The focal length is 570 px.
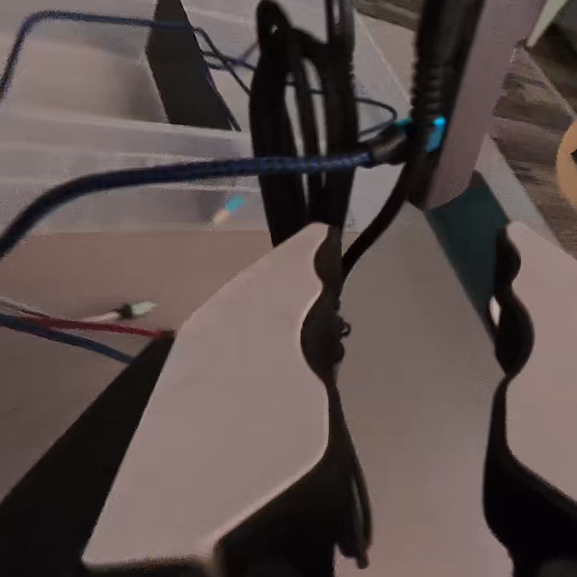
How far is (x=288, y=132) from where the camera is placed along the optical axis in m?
0.152

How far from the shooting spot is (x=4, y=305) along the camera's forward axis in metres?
0.339

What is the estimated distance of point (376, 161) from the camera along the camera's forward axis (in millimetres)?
126

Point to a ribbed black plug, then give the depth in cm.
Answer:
[440, 22], 10.9 cm

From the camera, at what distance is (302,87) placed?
0.137 metres

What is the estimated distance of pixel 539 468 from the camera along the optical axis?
0.218 feet

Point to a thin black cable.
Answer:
[370, 236]

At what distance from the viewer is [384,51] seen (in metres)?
0.687

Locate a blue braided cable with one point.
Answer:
[185, 178]

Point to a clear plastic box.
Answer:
(38,96)

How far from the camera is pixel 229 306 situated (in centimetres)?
10.6

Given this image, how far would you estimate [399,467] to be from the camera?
356 mm
